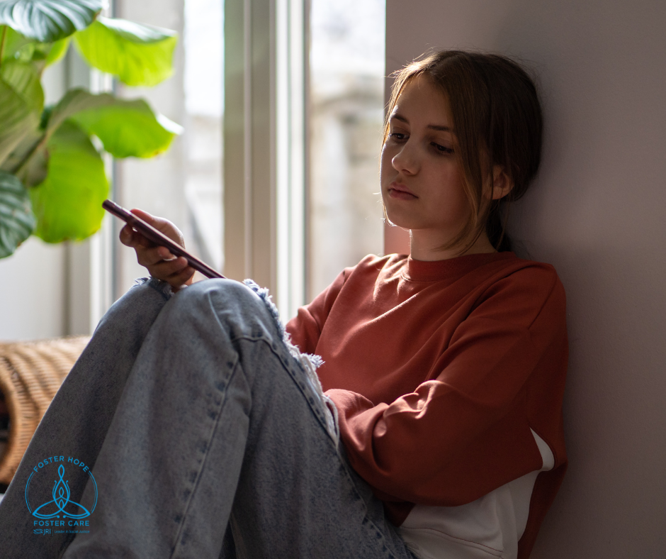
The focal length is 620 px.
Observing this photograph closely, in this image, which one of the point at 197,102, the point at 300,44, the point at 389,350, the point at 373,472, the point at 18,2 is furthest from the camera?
the point at 197,102

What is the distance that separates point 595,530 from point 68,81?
2333 mm

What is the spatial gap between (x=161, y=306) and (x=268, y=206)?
856 millimetres

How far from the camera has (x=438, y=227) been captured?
39.5 inches

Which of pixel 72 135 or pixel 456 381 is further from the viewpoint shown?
pixel 72 135

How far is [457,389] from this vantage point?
773mm

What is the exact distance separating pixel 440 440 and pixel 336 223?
0.98m

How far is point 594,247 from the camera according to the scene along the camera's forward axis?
0.89 meters

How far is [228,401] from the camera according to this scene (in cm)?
72

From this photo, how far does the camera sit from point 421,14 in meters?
1.18

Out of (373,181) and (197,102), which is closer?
(373,181)

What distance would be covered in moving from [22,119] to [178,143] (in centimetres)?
60

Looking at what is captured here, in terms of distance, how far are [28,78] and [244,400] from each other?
1.36 metres

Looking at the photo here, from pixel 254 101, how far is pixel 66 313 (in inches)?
49.6

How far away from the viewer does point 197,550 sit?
69 centimetres

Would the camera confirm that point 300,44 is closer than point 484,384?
No

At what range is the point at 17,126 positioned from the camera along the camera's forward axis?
1592mm

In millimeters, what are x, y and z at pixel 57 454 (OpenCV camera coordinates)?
(-366, 233, 825)

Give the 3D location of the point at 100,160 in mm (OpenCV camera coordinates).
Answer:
(-683, -349, 1824)

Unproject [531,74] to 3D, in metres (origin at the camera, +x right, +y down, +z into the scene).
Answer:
(0.32, -0.33, 0.99)

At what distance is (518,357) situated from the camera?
81 cm

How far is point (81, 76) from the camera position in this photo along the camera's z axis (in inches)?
92.1

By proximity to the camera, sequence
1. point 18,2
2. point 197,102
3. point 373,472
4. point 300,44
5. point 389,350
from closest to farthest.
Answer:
point 373,472
point 389,350
point 18,2
point 300,44
point 197,102
